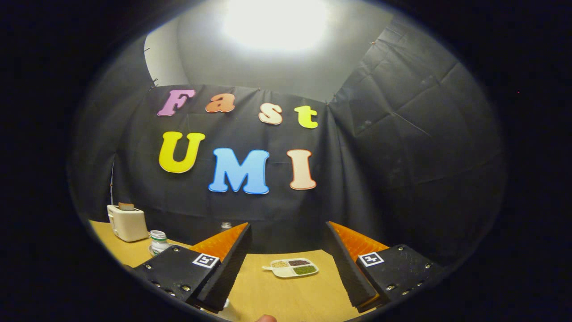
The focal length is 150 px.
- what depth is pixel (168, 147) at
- About 26.2 in.
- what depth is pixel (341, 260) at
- About 3.2 in.
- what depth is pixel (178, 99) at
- About 30.8 in.
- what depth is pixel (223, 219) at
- About 26.0 in.
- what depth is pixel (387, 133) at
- About 24.5 in.
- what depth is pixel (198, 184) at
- About 26.7 in.
